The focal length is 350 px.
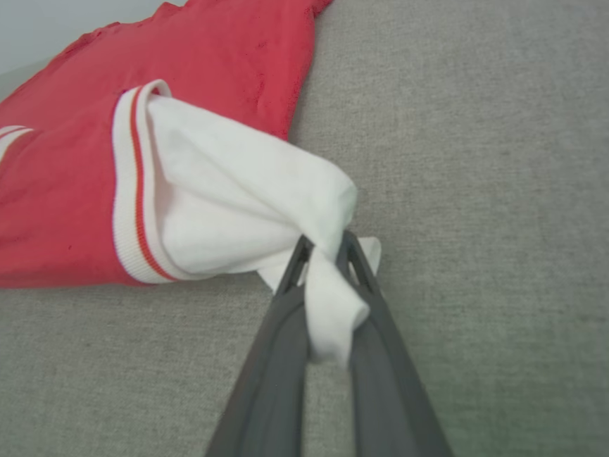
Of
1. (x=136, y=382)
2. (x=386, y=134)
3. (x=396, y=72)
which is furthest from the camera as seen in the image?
(x=396, y=72)

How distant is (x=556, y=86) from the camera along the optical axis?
0.149 meters

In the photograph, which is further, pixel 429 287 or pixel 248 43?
pixel 248 43

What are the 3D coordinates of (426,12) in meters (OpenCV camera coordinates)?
(0.077, -0.137, 0.208)

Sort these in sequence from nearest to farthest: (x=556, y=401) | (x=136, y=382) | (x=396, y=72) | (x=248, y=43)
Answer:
1. (x=556, y=401)
2. (x=136, y=382)
3. (x=396, y=72)
4. (x=248, y=43)

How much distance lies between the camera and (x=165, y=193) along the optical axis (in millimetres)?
127

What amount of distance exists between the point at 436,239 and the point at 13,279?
0.605ft

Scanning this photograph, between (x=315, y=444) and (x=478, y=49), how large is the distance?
19.9 cm

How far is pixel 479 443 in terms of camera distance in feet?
0.324

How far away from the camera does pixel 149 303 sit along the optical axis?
0.155 m

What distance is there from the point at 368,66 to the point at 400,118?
5.0 centimetres

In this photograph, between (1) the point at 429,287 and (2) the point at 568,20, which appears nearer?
(1) the point at 429,287

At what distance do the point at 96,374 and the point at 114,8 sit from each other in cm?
59.8

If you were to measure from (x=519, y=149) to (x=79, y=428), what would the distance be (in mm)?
213

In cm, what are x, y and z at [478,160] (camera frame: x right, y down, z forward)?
(7.3, -2.9, 14.0)

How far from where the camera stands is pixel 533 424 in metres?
0.096

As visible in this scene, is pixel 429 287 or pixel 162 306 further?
pixel 162 306

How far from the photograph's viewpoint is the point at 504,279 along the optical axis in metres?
0.116

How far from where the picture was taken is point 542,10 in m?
0.180

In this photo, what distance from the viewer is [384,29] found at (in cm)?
21.0

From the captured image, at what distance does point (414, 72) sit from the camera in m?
0.179

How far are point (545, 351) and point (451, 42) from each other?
6.49 inches

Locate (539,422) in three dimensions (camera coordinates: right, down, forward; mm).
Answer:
(69, 57, 96)
